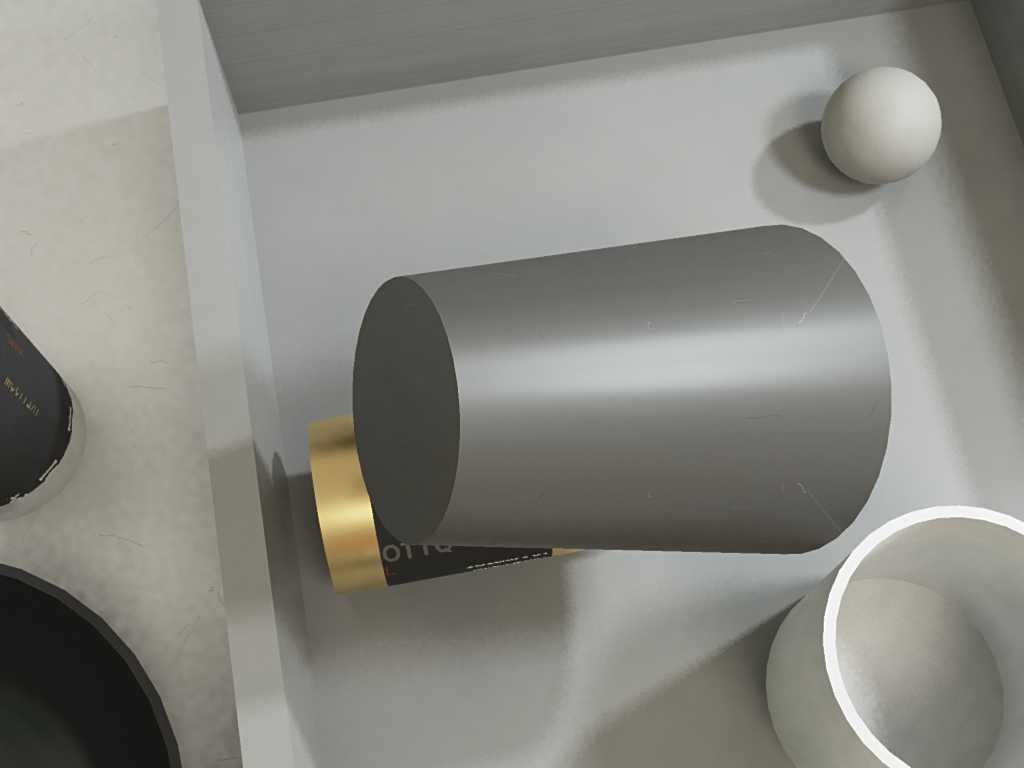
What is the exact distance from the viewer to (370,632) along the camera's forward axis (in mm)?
419

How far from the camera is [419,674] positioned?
0.41 meters

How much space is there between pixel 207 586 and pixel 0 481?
0.07 metres

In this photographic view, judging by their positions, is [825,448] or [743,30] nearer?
[825,448]

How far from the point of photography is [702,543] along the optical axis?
0.33m

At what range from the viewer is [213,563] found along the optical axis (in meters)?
0.43

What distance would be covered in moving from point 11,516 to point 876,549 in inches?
10.58

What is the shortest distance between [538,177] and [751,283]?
0.17 m

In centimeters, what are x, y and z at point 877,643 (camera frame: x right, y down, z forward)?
(11.3, 8.0, 41.4)

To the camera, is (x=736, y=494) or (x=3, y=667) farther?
(x=3, y=667)

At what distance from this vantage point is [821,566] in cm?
42.7

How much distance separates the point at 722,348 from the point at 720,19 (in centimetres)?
21.7

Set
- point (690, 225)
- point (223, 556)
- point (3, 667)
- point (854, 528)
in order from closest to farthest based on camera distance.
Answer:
point (223, 556), point (3, 667), point (854, 528), point (690, 225)

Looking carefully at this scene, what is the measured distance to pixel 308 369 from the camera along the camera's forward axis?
0.45 m

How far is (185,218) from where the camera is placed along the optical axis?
0.39m

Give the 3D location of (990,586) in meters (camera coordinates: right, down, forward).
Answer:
(0.139, 0.059, 0.390)

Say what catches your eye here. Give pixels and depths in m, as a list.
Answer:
- cup (627,398): 0.297 m

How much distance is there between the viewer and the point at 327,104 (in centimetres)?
48.5
